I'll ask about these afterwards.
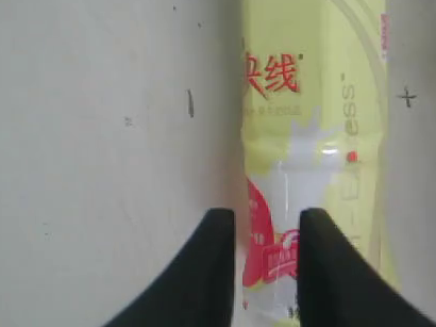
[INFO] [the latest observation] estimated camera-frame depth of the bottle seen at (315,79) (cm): 20.1
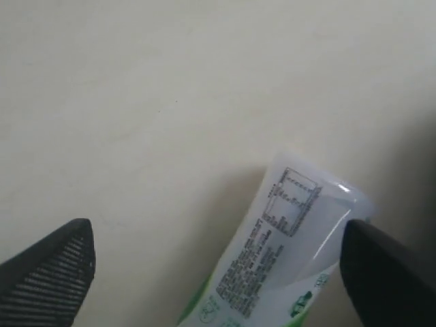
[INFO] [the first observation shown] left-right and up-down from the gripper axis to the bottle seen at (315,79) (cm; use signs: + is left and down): (-1.9, -1.2)
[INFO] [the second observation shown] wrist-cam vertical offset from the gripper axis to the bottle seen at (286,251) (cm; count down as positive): 4.1
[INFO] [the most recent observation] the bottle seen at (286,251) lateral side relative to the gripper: right
